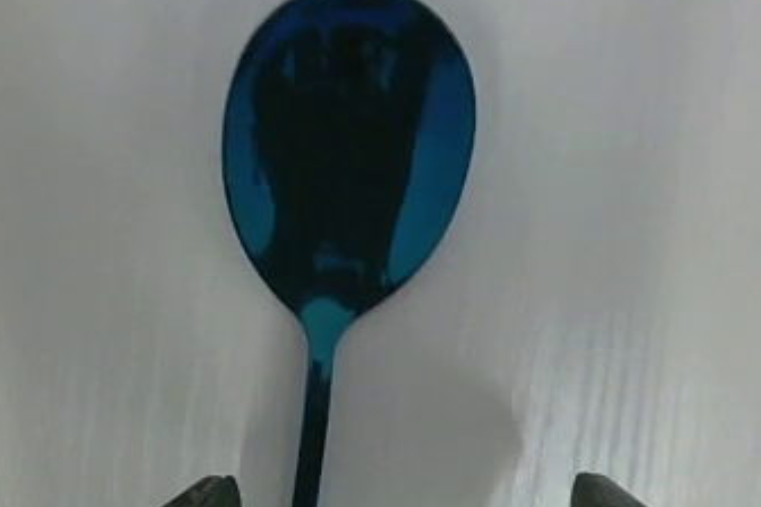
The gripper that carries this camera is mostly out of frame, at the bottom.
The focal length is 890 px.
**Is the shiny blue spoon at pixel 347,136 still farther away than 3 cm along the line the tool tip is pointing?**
yep

